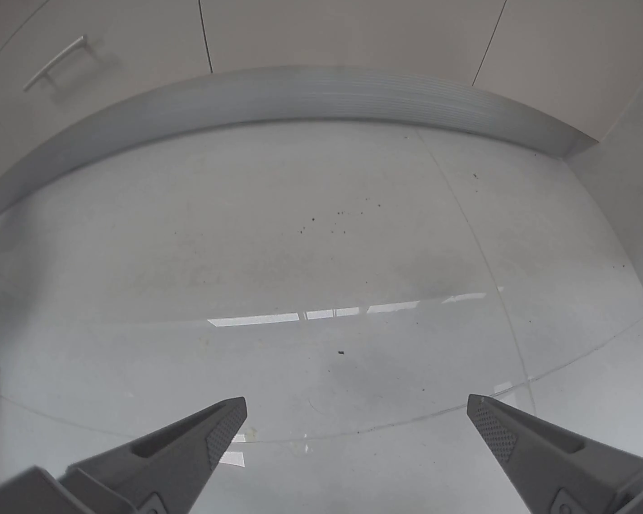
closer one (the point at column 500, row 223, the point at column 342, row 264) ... The point at column 342, row 264.
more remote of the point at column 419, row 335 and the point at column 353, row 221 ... The point at column 353, row 221.
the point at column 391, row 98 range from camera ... 359 millimetres.
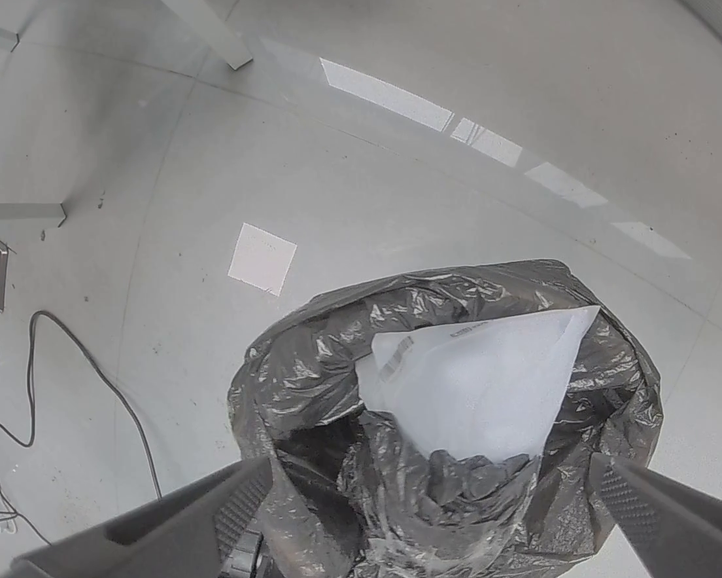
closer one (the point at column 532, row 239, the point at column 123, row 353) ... The point at column 532, row 239.
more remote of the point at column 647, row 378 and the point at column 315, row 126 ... The point at column 315, row 126.
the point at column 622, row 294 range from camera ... 369 millimetres.
